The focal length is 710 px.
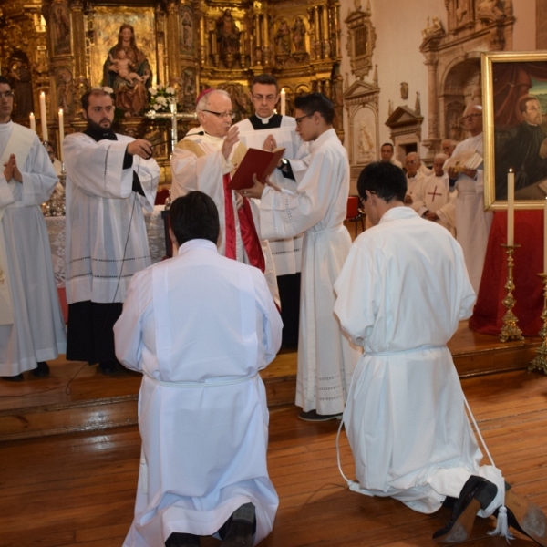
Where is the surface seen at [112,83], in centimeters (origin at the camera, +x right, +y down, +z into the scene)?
(-335, -396, 1479)

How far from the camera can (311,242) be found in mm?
4477

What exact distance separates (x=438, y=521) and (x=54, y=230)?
494cm

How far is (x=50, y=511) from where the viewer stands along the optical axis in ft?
11.0

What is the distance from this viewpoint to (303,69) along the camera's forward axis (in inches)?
675

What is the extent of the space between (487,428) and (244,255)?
198 cm

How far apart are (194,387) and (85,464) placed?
1.52 metres

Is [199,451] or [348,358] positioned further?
[348,358]

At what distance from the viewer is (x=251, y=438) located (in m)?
2.85

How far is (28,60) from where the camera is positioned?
1569 cm

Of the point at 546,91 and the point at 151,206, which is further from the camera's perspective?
the point at 546,91

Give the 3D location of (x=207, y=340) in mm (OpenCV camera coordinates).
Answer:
(-250, 253, 2686)

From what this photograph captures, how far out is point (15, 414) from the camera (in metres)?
4.34

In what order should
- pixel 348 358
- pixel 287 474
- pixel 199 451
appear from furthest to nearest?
pixel 348 358
pixel 287 474
pixel 199 451

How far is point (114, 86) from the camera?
579 inches

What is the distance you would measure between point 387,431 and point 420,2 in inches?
503

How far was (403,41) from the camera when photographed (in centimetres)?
1491

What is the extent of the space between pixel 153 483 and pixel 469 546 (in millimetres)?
1309

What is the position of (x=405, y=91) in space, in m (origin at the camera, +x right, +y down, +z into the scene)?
(2.76, -3.81, 14.86)

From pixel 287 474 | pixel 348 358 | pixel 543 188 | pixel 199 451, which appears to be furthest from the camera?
pixel 543 188

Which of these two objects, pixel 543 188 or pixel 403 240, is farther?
pixel 543 188

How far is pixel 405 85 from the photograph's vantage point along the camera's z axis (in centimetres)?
1483

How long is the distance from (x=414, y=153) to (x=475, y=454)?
26.3 ft
